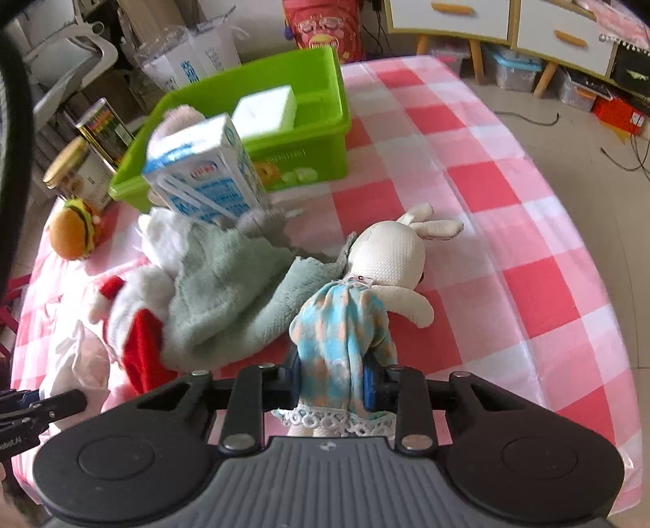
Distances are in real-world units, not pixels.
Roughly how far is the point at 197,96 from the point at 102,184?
180 millimetres

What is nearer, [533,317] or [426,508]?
[426,508]

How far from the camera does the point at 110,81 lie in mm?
1082

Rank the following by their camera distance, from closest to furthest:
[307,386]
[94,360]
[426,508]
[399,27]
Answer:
[426,508] < [307,386] < [94,360] < [399,27]

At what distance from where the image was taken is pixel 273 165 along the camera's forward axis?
0.24m

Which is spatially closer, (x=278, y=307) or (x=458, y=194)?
(x=278, y=307)

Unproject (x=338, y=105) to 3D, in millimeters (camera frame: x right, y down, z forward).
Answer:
(9, -148, 225)

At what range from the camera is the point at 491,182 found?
0.24m

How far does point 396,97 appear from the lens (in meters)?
0.32

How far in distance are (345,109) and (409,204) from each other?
0.316 ft

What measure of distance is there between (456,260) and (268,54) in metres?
1.33

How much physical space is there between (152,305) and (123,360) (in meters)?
0.04

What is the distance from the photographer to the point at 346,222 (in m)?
0.24

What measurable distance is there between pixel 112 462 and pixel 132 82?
1.57 m

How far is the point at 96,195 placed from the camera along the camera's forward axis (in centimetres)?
31.2

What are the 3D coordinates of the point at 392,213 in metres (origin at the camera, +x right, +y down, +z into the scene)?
(0.052, -0.055, 0.240)

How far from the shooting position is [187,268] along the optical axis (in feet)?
0.60

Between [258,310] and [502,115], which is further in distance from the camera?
[502,115]

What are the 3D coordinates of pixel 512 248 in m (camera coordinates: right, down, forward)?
(0.145, -0.026, 0.206)

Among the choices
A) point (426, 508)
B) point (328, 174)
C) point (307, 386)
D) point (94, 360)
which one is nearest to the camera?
point (426, 508)

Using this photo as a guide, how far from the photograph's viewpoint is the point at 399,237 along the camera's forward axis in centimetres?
15.8

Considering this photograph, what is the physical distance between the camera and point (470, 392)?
7.6cm

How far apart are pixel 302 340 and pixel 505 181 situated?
0.786 ft
